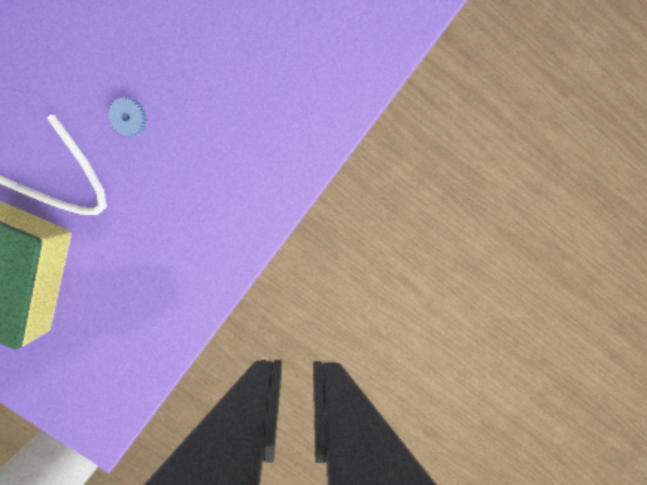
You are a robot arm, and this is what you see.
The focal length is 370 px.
**Question:** camera to the gear at (x=121, y=115) distance pls
**Answer:** The gear at (x=121, y=115) sits 0.273 m from the camera.

**Question:** quick q: the sponge at (x=3, y=272) under 0.2 m from the cam?
**Answer:** no

**Question:** depth of the surface at (x=544, y=320)
**Answer:** The distance between the lens and the surface at (x=544, y=320) is 1.210 m.

